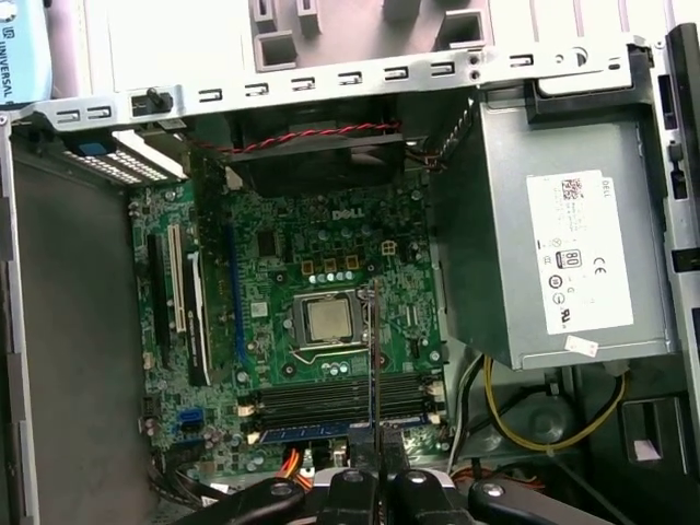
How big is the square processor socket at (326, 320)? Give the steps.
Physical span ≈ 5.3 cm
Edges: (295, 323), (361, 317)
Span in pixels = √((361 - 295)² + (323 - 317)²) = 66 px
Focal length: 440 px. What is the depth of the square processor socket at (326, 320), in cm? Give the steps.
Depth = focal length · physical span / span in pixels = 440 · 5.3 / 66 = 35.3 cm
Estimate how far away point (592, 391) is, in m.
0.324
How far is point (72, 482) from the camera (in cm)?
26.3
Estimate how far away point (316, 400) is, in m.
0.345
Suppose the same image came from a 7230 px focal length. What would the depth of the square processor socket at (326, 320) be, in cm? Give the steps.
Depth = focal length · physical span / span in pixels = 7230 · 5.3 / 66 = 580.6 cm
